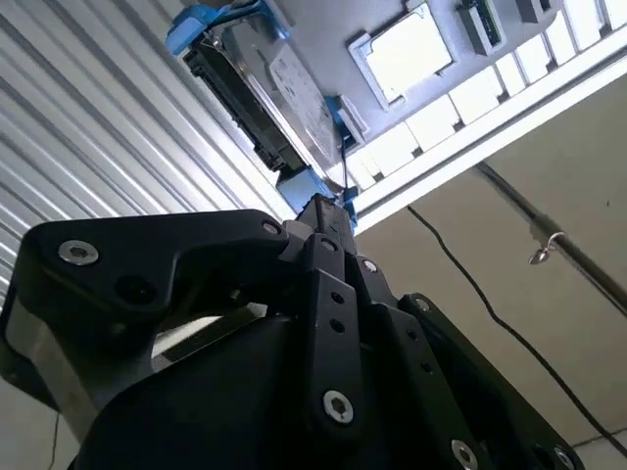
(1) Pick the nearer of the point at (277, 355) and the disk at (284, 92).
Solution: point at (277, 355)
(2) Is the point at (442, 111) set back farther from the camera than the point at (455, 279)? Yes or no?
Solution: No
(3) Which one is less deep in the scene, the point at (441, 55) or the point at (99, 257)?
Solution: point at (99, 257)
